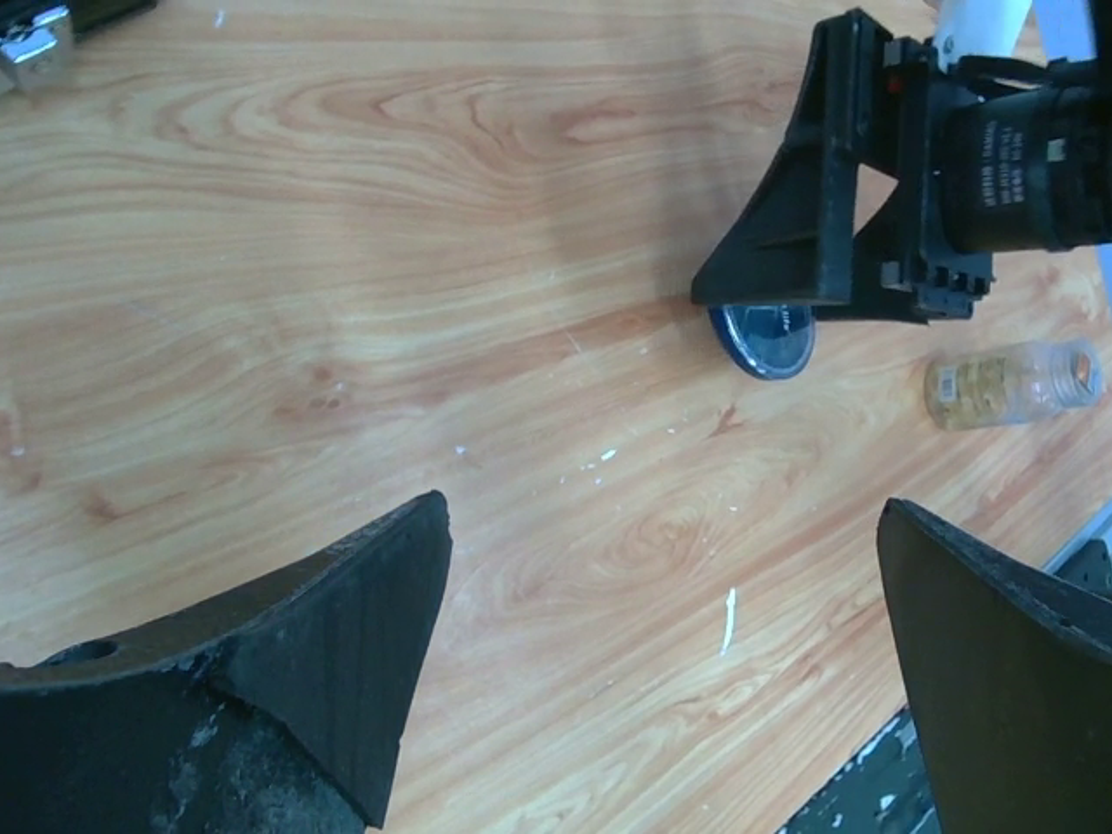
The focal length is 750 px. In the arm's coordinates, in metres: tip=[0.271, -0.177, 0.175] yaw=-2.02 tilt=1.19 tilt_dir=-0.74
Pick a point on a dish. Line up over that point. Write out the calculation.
Dish: pixel (763, 336)
Spot straight below the gripper: (404, 539)
Offset right in the picture ≈ 0.146 m
Offset up in the picture ≈ 0.098 m
Picture right, in the arm's axes = (cos(yaw), sin(yaw)) = (cos(-2.02), sin(-2.02)) = (-0.434, -0.901)
Picture up, in the arm's axes = (-sin(yaw), cos(yaw)) = (0.901, -0.434)
Move = offset right × picture right + offset up × picture up = 0.146 × (-0.434, -0.901) + 0.098 × (0.901, -0.434) = (0.025, -0.174) m
New position = tip + move = (0.271, -0.177) + (0.025, -0.174) = (0.296, -0.351) m
Length of the move = √(0.025² + (-0.174)²) = 0.176 m
Lined up to begin with (within 0.02 m)? 0.176 ≥ 0.02, so no
